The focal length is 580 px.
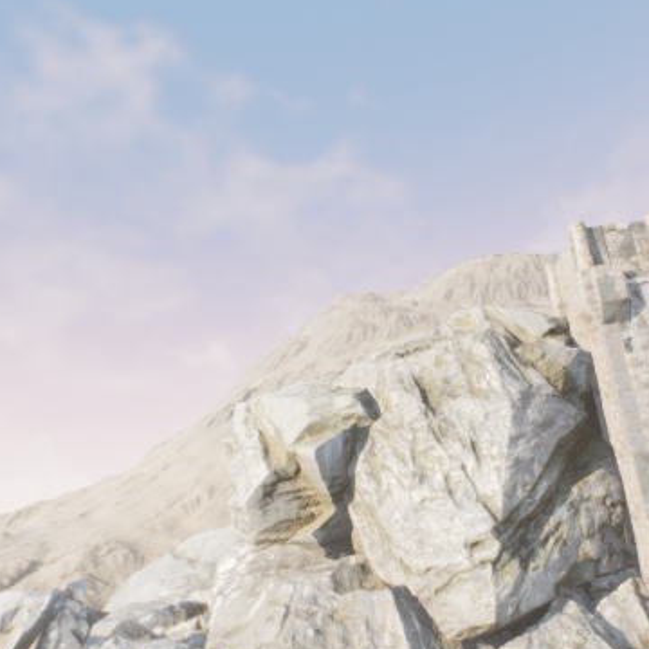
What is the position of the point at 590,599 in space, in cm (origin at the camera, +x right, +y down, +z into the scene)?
(1255, 1305, 2459)

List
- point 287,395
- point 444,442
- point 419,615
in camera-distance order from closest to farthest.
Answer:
1. point 419,615
2. point 444,442
3. point 287,395

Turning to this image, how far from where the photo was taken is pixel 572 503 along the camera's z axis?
25155mm

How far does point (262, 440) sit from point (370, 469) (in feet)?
23.1

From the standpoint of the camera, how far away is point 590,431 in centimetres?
2777

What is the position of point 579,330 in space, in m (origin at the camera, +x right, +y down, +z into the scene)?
(14.01, 0.44, 30.05)

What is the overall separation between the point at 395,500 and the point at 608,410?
11.6 m

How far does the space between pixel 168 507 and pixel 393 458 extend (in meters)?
36.5

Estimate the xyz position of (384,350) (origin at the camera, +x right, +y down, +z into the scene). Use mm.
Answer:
(3678, 1705, 33549)

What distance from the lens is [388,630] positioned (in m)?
23.3

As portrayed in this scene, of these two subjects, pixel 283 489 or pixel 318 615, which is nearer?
pixel 318 615

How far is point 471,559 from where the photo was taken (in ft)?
77.4

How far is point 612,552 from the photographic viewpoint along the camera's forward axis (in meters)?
24.7

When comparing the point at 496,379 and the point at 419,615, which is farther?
the point at 496,379

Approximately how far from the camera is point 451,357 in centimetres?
2936

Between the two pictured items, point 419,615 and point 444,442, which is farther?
point 444,442

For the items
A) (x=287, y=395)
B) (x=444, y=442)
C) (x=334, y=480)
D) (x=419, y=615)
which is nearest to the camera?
(x=419, y=615)

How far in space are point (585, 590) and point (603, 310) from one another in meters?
13.6

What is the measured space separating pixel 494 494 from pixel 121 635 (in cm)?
1813

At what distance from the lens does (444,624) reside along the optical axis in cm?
2362

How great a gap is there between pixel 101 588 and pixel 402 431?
86.6 ft

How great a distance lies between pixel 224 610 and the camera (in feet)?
87.6

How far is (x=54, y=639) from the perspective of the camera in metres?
26.4
